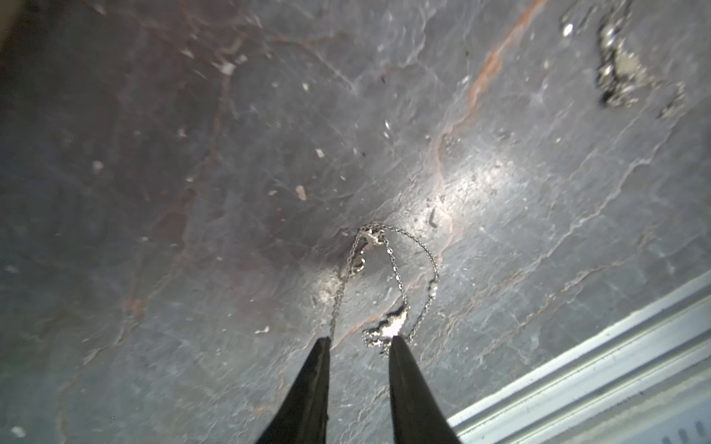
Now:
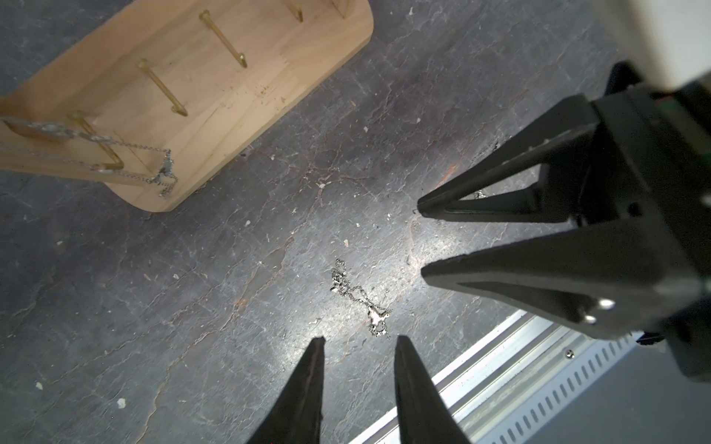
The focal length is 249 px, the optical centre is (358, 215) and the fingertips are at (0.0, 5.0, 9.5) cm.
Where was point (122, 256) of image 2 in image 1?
out of view
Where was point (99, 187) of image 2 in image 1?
out of view
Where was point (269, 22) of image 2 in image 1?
out of view
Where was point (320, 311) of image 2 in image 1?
[271, 314]
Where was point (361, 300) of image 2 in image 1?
[343, 295]
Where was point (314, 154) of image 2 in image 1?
out of view
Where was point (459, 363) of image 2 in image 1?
[526, 382]
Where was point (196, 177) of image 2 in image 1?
out of view
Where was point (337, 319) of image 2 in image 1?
[303, 324]
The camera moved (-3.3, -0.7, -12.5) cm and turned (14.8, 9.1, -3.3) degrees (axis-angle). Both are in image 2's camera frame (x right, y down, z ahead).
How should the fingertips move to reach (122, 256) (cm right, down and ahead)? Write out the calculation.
Same point in image 1: out of view, so can't triangulate
Depth ≈ 20.1 cm
Right of the camera ≈ -19.2 cm
Down from the camera ≈ 3.2 cm
From the fingertips = (right, down, depth) − fingertips = (-19.2, 3.2, 20.1) − (0.0, 5.0, 9.5) = (-19.2, -1.8, 10.6) cm
Between the fingers? no
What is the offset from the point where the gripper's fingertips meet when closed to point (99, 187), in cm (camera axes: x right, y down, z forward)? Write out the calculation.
Same point in image 1: out of view, so can't triangulate
Depth ≈ 19.6 cm
Right of the camera ≈ -20.5 cm
Down from the camera ≈ -2.1 cm
From the fingertips = (right, down, depth) − fingertips = (-20.5, -2.1, 19.6) − (0.0, 5.0, 9.5) = (-20.5, -7.1, 10.1) cm
Between the fingers? no
